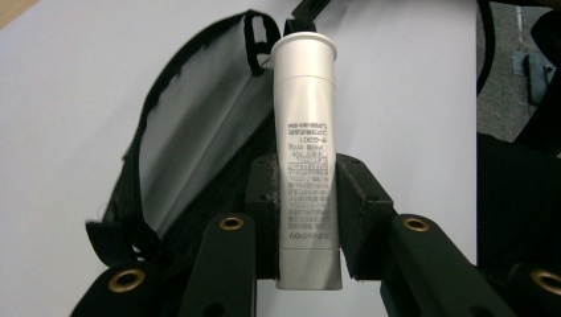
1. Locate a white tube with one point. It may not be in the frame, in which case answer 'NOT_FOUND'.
<307, 159>
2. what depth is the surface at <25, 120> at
26.2 centimeters
